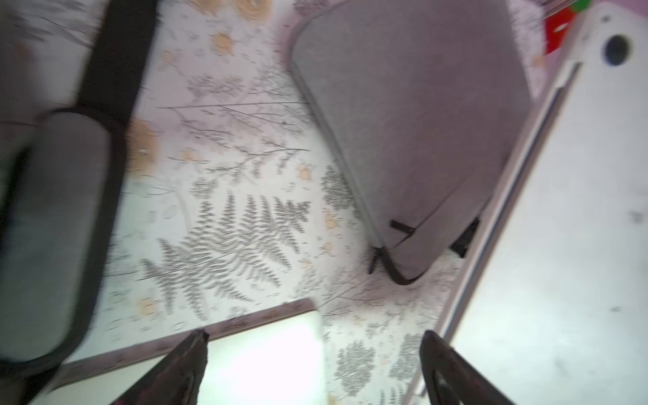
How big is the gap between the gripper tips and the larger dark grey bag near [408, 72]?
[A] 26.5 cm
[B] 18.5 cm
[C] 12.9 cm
[A]
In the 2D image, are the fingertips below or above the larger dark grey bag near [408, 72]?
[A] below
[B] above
[A]
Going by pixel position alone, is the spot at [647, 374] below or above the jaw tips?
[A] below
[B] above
[A]
